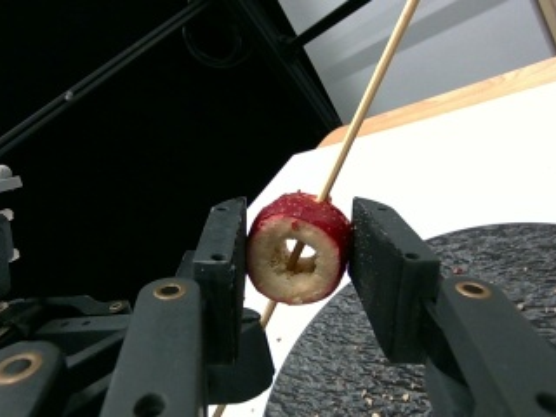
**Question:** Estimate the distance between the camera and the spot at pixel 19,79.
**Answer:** About 107.7 centimetres.

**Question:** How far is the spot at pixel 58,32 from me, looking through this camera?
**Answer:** About 114.9 centimetres.

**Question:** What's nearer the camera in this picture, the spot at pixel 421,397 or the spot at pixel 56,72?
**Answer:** The spot at pixel 421,397.

